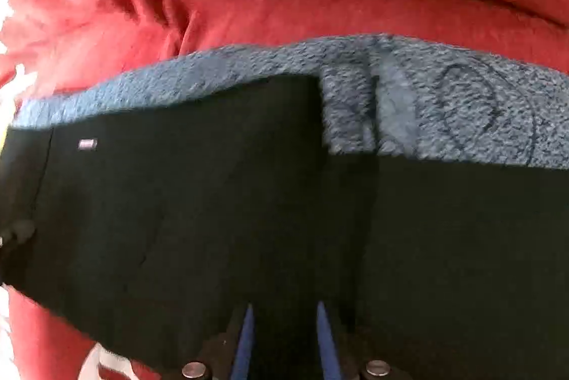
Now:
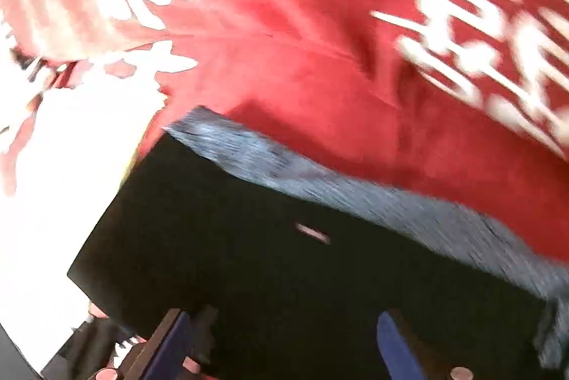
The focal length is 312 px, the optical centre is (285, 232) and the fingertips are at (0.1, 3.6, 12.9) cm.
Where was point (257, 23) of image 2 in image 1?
[49, 12]
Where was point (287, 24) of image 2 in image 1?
[63, 2]
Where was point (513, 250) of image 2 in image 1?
[247, 53]
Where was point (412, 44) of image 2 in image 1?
out of view
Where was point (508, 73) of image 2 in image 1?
out of view
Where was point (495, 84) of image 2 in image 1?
out of view
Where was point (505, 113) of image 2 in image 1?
out of view
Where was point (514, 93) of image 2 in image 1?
out of view
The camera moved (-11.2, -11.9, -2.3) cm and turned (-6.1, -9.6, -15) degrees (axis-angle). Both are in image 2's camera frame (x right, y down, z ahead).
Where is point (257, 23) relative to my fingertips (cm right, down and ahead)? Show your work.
Match in image 1: (49, 12)
Lens distortion: too large to triangulate
Depth by eye ~ 20.3 cm
Right of the camera ~ -2.1 cm
Down from the camera ~ -16.4 cm
From the fingertips = (right, down, depth) - fingertips = (-2.1, -16.4, 20.3) - (0.1, 3.6, 12.9) = (-2.2, -20.0, 7.4) cm
Is that point where the fingertips would close? no
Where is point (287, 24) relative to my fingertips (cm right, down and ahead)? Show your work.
Match in image 1: (63, 2)
Lens distortion: too large to triangulate
Depth by eye ~ 19.1 cm
Right of the camera ~ 0.2 cm
Down from the camera ~ -15.2 cm
From the fingertips = (right, down, depth) - fingertips = (0.2, -15.2, 19.1) - (0.1, 3.6, 12.9) = (0.1, -18.8, 6.2) cm
Is that point where the fingertips would close? no
